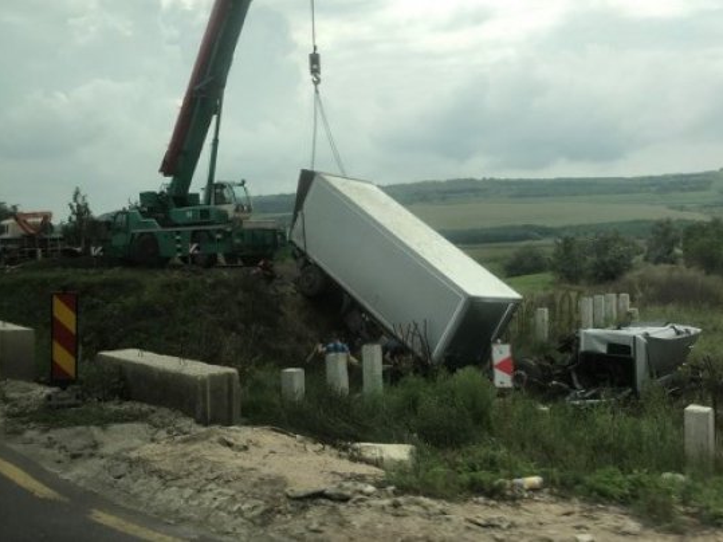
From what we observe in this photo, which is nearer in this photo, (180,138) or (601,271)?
(180,138)

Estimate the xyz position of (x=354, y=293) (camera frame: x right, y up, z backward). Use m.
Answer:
(-0.13, -0.43, -17.70)

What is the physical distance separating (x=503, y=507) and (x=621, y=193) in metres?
76.0

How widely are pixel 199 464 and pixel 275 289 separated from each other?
12.7 meters

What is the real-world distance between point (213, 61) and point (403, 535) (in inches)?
753

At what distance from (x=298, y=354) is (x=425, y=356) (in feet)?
9.55

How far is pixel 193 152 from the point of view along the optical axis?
24134 mm

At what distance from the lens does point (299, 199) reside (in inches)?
742

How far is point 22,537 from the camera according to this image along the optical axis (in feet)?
18.6

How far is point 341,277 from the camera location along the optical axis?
18.1 m

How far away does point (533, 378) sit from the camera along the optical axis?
51.3 feet

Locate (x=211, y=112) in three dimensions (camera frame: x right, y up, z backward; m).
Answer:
(-3.87, 4.10, -23.76)

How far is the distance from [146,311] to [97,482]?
35.7ft

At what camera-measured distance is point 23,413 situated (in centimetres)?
908

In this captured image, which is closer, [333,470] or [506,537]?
[506,537]

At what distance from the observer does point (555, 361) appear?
16.8 metres

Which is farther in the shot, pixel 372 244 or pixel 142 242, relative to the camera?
pixel 142 242

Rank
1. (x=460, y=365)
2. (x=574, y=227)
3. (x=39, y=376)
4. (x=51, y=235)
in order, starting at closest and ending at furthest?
(x=39, y=376) → (x=460, y=365) → (x=51, y=235) → (x=574, y=227)

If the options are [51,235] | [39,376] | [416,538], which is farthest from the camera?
[51,235]

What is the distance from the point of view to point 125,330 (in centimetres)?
1699

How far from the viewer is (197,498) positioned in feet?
20.7

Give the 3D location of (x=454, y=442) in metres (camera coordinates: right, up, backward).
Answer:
(0.90, -1.66, -8.84)

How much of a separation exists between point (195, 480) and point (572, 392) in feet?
30.6
